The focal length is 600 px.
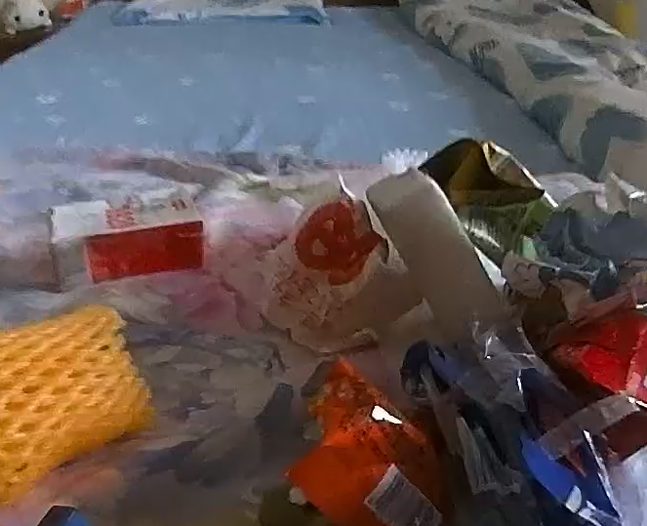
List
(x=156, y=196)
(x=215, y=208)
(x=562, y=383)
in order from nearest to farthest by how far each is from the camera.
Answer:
1. (x=562, y=383)
2. (x=156, y=196)
3. (x=215, y=208)

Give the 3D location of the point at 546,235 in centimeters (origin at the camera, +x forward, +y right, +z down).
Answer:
(23.5, 9.1, -1.3)

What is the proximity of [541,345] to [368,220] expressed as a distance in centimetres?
8.6

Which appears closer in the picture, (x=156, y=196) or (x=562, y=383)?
(x=562, y=383)

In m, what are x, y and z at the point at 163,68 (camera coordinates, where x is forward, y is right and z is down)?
(1.159, -0.317, -0.404)

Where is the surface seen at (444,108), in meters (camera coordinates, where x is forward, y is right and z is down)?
(0.990, 0.206, -0.265)

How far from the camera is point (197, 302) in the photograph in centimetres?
30.5

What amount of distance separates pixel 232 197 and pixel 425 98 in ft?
2.38

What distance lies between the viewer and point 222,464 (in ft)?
0.68

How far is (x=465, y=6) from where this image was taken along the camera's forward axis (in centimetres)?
174.6

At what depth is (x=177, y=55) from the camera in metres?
1.29

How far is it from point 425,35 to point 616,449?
1.60m

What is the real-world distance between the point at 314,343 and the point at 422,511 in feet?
0.35

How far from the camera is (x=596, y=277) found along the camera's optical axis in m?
0.21

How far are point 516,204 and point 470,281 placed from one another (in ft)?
0.22

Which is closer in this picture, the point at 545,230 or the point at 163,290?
the point at 545,230

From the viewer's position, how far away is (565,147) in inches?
33.14

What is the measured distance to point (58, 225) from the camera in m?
0.31

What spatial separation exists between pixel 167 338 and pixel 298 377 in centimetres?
6.8

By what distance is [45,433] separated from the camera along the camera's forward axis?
174 millimetres

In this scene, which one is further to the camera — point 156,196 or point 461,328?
point 156,196

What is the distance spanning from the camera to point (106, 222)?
0.32m

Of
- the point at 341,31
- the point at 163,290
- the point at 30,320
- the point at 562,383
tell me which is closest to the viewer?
the point at 562,383
